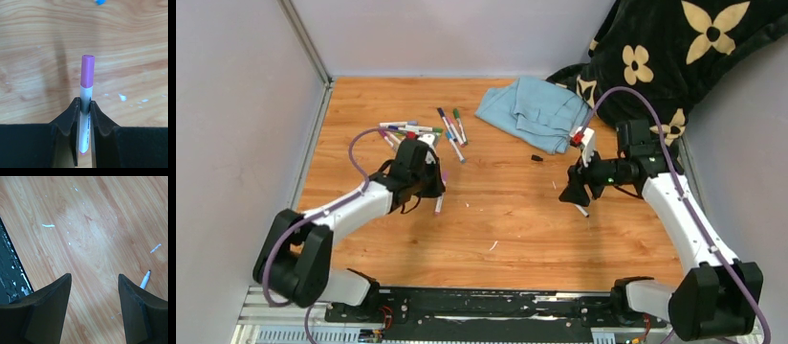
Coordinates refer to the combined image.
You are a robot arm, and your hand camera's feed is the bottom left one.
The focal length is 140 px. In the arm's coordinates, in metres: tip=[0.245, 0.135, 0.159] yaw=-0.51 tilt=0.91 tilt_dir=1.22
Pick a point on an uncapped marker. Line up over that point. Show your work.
Uncapped marker: at (145, 279)
Spot straight below the gripper: (110, 270)
Error right in the picture ≈ 0.071 m
Error up in the picture ≈ -0.016 m
Picture right, in the arm's axes = (cos(yaw), sin(yaw)) = (cos(-0.51), sin(-0.51)) = (0.873, -0.488)
Picture up, in the arm's axes = (-sin(yaw), cos(yaw)) = (0.488, 0.873)
Move = error right * picture right + error up * picture up = 0.071 * (0.873, -0.488) + (-0.016) * (0.488, 0.873) = (0.054, -0.049) m
New position = tip + move = (0.245, 0.135) + (0.054, -0.049) = (0.299, 0.086) m
Length of the move = sqrt(0.054^2 + (-0.049)^2) = 0.073 m
Lined up already (within 0.02 m)? 0.073 >= 0.02, so no
